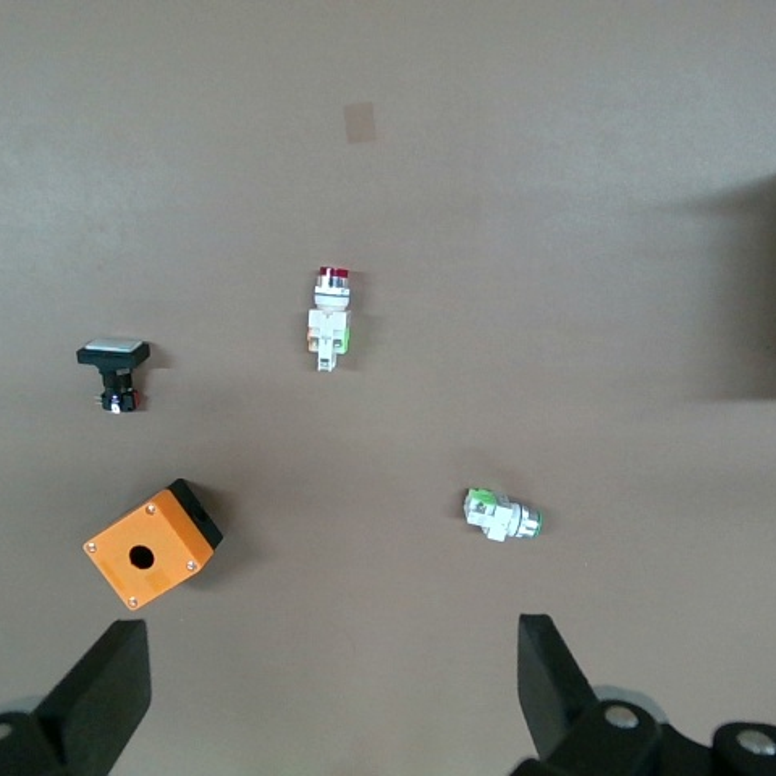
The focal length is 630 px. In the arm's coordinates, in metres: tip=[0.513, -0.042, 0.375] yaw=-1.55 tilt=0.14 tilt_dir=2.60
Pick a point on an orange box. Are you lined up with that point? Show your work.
Orange box: pixel (165, 540)
Going straight down, the gripper lands at: (397, 375)
Error right in the image ≈ -0.191 m
Error up in the image ≈ -0.126 m
Image right, in the arm's axes = (cos(yaw), sin(yaw)) = (cos(-1.55), sin(-1.55)) = (0.021, -1.000)
Image up, in the arm's axes = (-sin(yaw), cos(yaw)) = (1.000, 0.021)
Move = error right × image right + error up × image up = -0.191 × (0.021, -1.000) + (-0.126) × (1.000, 0.021) = (-0.130, 0.188) m
Goal = tip + move = (0.513, -0.042) + (-0.130, 0.188) = (0.383, 0.146) m
Distance to move = √((-0.130)² + 0.188²) = 0.229 m
Lined up (within 0.02 m)? 0.229 ≥ 0.02, so no
